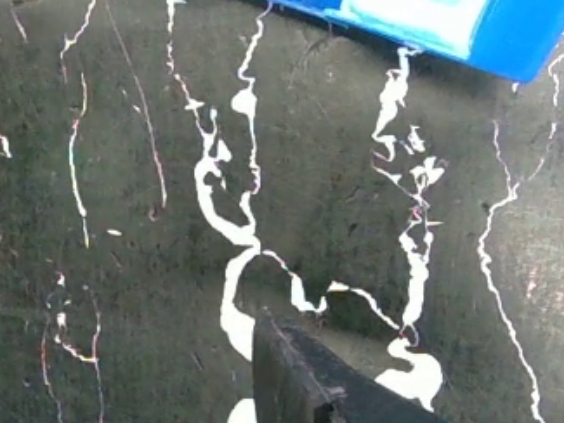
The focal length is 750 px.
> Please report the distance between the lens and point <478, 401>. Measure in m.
Roughly 0.218 m from the viewpoint.
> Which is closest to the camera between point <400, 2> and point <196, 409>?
Closer: point <400, 2>
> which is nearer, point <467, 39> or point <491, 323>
Point <467, 39> is nearer the lens.
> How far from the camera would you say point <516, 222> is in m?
The camera is 0.208 m from point <516, 222>.
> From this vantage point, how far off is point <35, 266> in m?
I'd say 0.239 m.
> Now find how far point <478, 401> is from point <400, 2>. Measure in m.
Looks like 0.119 m.
